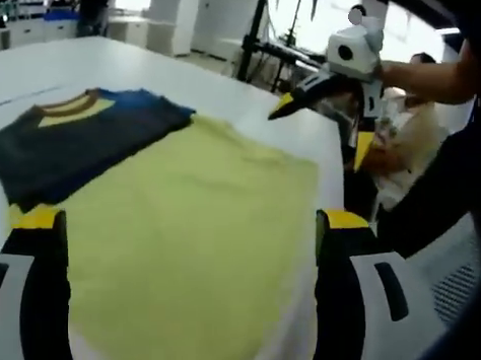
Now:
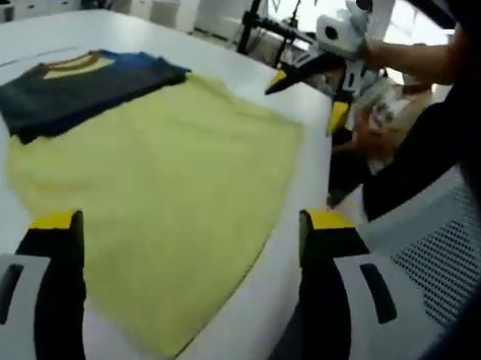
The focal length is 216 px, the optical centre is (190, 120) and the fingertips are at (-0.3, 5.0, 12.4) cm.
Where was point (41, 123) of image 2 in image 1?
[40, 188]
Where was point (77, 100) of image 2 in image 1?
[77, 157]
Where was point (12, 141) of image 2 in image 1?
[11, 210]
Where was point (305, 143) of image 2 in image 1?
[320, 184]
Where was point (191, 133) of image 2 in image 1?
[202, 191]
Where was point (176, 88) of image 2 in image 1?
[181, 134]
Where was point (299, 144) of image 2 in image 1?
[314, 187]
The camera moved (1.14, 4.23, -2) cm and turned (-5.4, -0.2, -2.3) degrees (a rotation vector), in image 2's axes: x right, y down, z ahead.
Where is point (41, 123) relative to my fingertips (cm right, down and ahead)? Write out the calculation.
Same point in image 1: (40, 188)
Lens distortion: too large to triangulate
Estimated depth: about 19.3 cm
Right of the camera: about -16.2 cm
Down from the camera: about 0.3 cm
From the fingertips = (right, down, depth) - fingertips = (-16.2, 0.3, 19.3) - (-0.3, 5.0, 12.4) = (-15.9, -4.7, 6.9) cm
Would closing now pinch that exact spot? no
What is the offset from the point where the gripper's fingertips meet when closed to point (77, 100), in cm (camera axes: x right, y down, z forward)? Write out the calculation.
Same point in image 1: (77, 157)
Lens distortion: too large to triangulate
Estimated depth: about 25.2 cm
Right of the camera: about -14.7 cm
Down from the camera: about -2.6 cm
From the fingertips = (right, down, depth) - fingertips = (-14.7, -2.6, 25.2) - (-0.3, 5.0, 12.4) = (-14.4, -7.6, 12.8) cm
Would closing now pinch that exact spot? no
